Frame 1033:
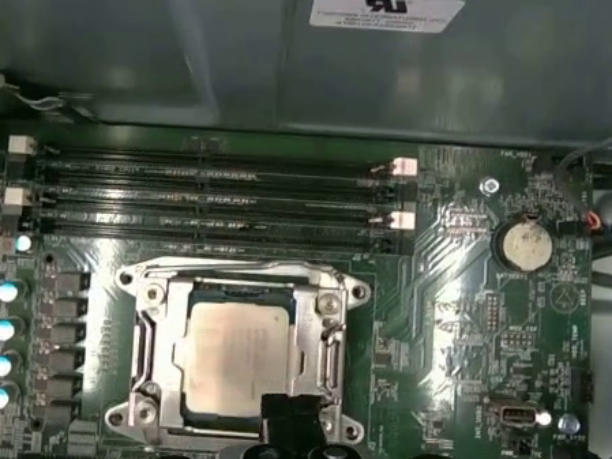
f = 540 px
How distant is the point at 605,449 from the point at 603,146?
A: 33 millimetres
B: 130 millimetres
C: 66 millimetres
B
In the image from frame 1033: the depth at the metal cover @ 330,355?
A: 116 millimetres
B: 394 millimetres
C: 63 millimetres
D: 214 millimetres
D
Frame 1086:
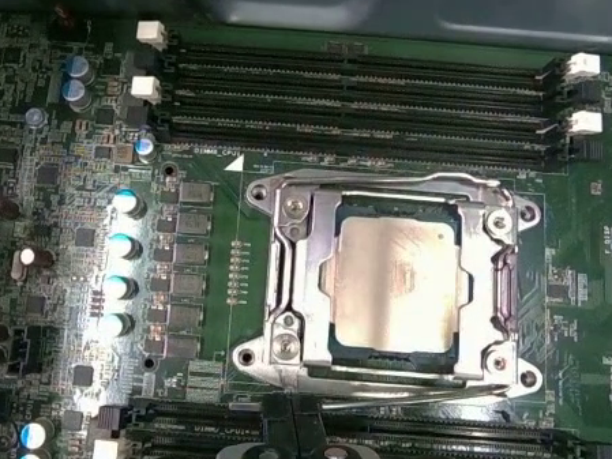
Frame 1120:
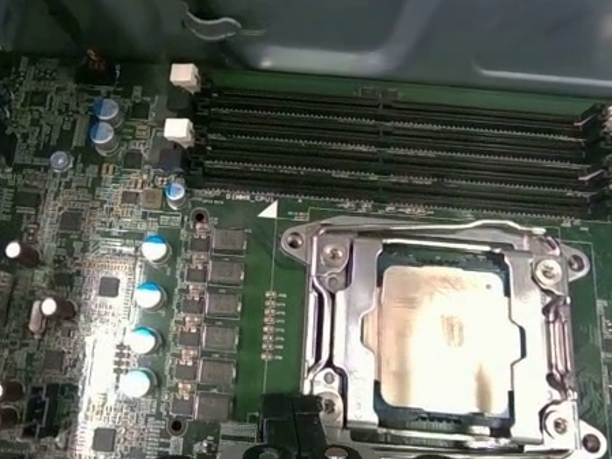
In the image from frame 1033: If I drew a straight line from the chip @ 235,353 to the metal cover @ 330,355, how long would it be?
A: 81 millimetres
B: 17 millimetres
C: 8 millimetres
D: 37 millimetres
D
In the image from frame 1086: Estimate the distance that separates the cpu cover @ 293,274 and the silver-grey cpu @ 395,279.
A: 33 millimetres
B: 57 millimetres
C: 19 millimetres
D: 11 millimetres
A
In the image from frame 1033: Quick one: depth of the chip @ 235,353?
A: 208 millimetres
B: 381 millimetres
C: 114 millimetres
A
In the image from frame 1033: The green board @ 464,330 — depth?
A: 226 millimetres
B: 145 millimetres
A
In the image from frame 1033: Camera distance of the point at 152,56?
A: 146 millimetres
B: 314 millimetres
A
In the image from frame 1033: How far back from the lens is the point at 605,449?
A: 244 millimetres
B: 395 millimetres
A
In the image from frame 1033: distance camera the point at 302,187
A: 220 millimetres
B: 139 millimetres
A
